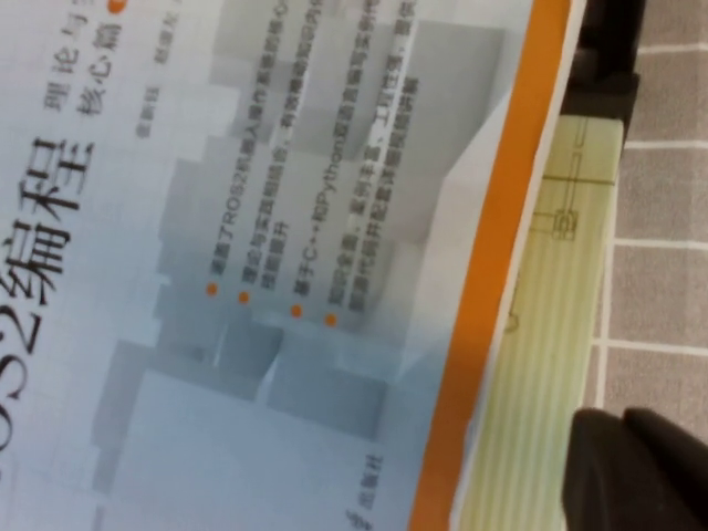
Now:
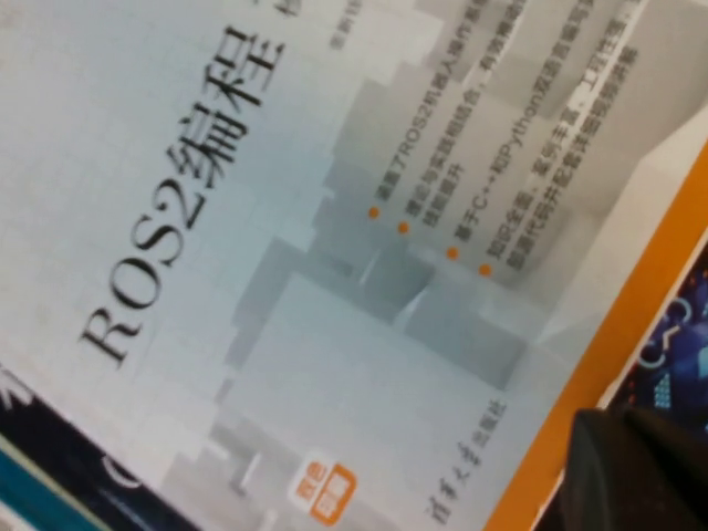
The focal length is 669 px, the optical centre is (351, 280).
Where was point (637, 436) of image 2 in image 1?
on the gripper
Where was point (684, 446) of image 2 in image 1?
on the gripper
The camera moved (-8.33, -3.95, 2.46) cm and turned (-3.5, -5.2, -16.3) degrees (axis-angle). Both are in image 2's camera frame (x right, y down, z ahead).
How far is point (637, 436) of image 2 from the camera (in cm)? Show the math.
In image 1: it moves with the camera, so can't triangulate
Depth by eye ≈ 10.2 cm
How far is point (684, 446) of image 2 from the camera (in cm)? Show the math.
In image 1: it moves with the camera, so can't triangulate
Depth by eye ≈ 9.9 cm
